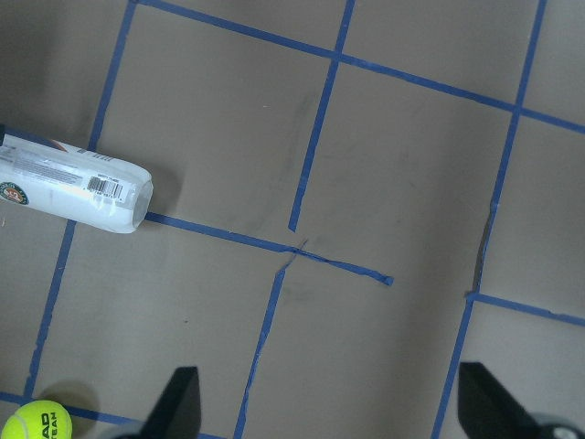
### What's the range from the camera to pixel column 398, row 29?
Its depth is about 0.507 m.

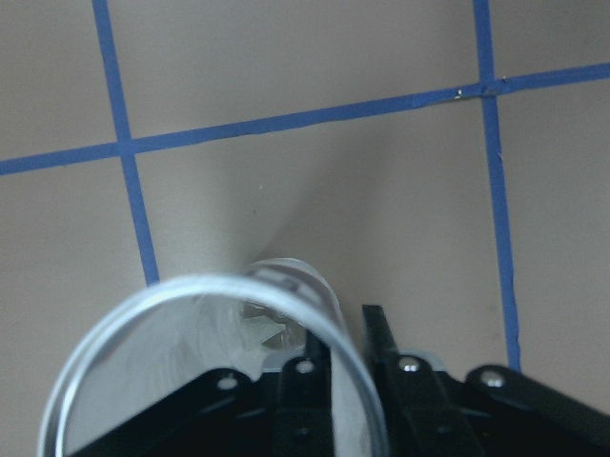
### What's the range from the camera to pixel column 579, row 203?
Its depth is about 0.295 m.

